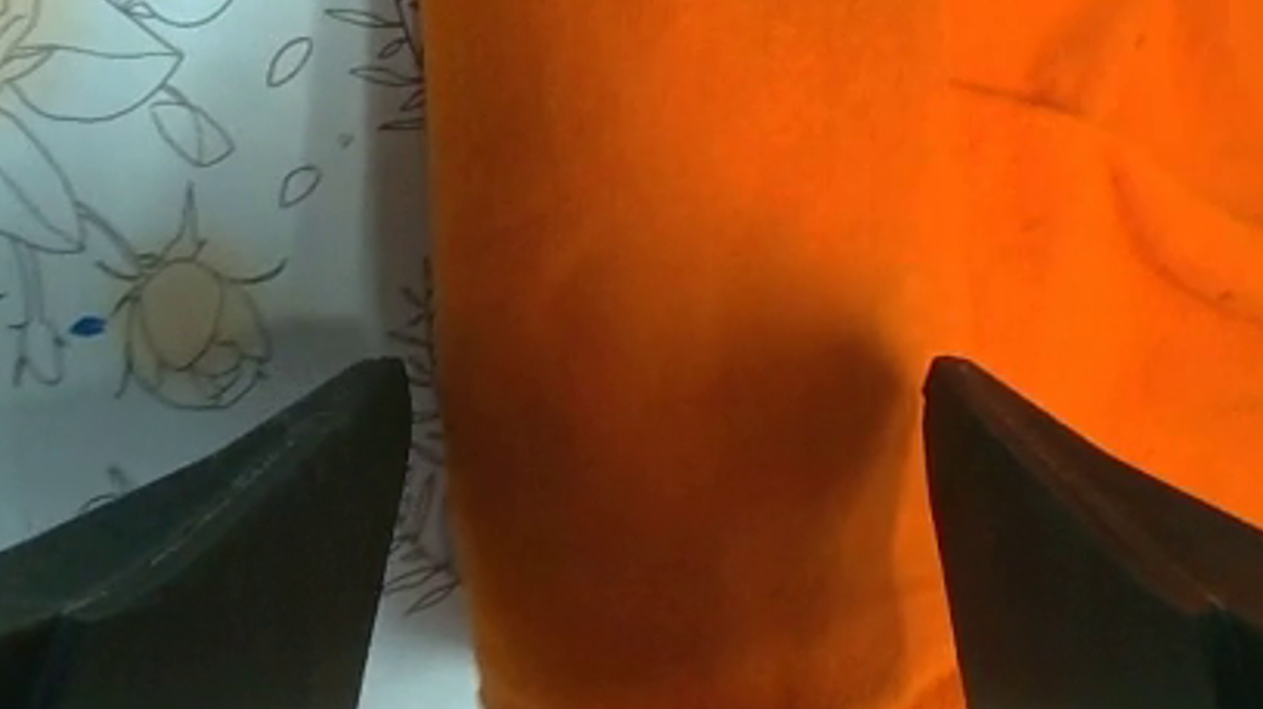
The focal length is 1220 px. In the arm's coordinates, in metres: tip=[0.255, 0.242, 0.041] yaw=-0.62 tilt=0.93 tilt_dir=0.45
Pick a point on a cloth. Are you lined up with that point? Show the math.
Cloth: pixel (1094, 29)
Spot straight below the gripper: (661, 383)
Offset right in the picture ≈ 0.101 m
Offset up in the picture ≈ 0.048 m
Picture right, in the arm's axes = (cos(yaw), sin(yaw)) = (cos(-0.62), sin(-0.62)) = (0.814, -0.581)
Picture up, in the arm's axes = (-sin(yaw), cos(yaw)) = (0.581, 0.814)
Move = offset right × picture right + offset up × picture up = 0.101 × (0.814, -0.581) + 0.048 × (0.581, 0.814) = (0.110, -0.020) m
New position = tip + move = (0.255, 0.242) + (0.110, -0.020) = (0.365, 0.222) m
Length of the move = √(0.110² + (-0.020)²) = 0.112 m
Lined up (within 0.02 m)? 0.112 ≥ 0.02, so no
